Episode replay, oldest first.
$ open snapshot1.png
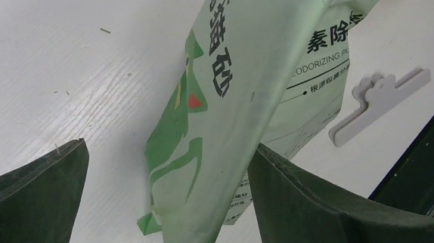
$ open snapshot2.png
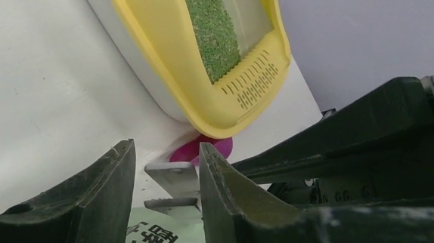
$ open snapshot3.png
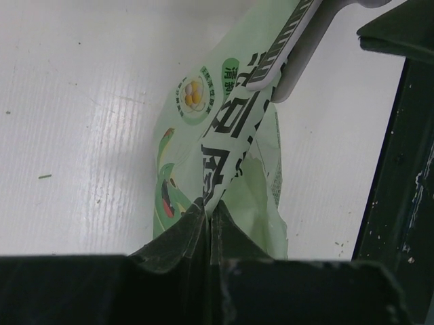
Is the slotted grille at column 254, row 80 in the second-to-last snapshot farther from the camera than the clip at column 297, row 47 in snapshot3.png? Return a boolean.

True

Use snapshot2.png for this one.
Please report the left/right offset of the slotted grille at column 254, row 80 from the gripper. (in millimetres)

115 mm to the right.

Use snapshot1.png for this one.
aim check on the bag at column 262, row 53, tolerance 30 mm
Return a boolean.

False

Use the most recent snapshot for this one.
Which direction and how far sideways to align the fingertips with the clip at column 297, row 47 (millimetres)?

39 mm to the right.

